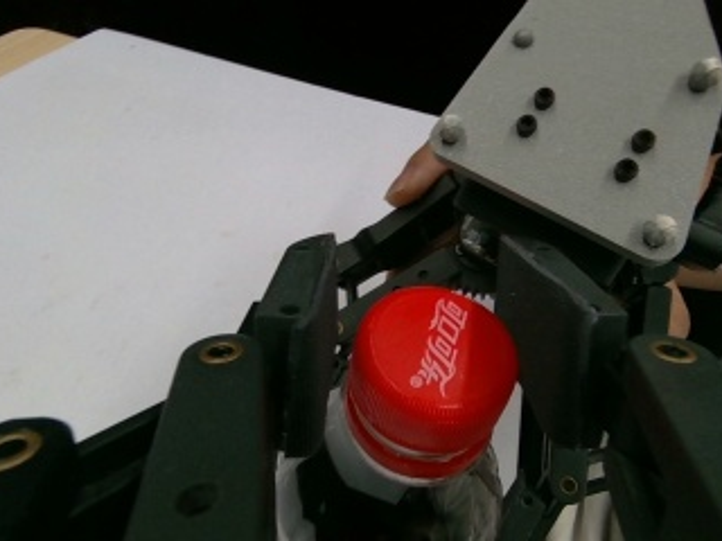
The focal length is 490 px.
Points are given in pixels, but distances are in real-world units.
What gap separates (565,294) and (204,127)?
42.4cm

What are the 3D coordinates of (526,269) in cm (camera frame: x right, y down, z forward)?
(3.2, 0.0, 9.3)

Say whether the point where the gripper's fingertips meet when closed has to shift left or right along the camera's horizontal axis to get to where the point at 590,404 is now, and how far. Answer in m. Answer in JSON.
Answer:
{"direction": "right", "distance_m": 0.023}

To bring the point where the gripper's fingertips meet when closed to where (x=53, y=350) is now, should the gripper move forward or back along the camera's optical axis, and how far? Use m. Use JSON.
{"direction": "forward", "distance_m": 0.171}

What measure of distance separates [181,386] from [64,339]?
0.875 feet

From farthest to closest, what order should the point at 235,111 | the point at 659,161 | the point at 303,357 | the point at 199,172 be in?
1. the point at 235,111
2. the point at 199,172
3. the point at 659,161
4. the point at 303,357

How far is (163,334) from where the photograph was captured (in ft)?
0.986

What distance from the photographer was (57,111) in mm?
427

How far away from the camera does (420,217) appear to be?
16.8cm

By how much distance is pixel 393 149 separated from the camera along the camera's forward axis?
466 mm

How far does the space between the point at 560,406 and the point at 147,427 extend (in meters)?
0.066

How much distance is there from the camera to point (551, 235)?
5.56 inches

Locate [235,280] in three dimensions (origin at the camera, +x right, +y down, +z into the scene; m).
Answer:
(-0.084, 0.007, 0.336)

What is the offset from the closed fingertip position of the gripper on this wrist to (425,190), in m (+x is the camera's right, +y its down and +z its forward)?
(0.007, -0.035, 0.056)

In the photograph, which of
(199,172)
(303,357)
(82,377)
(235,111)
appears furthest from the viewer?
(235,111)

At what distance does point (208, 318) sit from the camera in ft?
1.024

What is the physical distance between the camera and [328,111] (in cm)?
49.4

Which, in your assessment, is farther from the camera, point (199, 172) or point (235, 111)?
point (235, 111)

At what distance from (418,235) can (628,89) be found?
78 mm

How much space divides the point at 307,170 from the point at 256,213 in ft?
0.232

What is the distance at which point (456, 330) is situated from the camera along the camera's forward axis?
9.2cm

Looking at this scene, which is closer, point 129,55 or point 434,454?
point 434,454

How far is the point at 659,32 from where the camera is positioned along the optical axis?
0.118m

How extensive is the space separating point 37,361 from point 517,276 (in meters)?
0.282

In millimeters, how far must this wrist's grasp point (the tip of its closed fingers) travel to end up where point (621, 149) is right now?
64

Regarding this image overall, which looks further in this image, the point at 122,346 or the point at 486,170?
the point at 122,346

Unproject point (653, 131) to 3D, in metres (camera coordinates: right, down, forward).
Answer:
(0.072, -0.034, 0.117)
